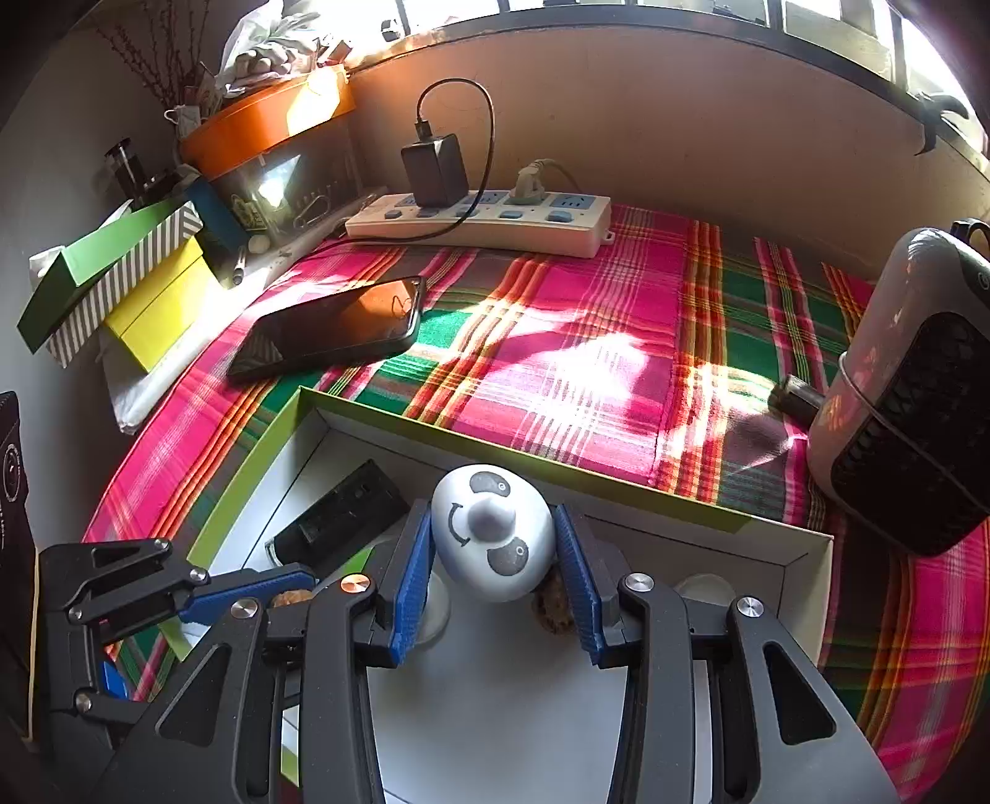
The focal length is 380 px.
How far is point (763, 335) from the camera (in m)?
0.196
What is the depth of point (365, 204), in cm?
45.5
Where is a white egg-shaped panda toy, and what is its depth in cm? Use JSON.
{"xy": [493, 526], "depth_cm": 10.1}
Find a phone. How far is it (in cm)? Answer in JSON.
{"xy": [372, 322], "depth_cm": 23.8}
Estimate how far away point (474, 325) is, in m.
0.231
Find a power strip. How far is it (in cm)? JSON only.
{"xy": [568, 224], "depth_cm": 25.2}
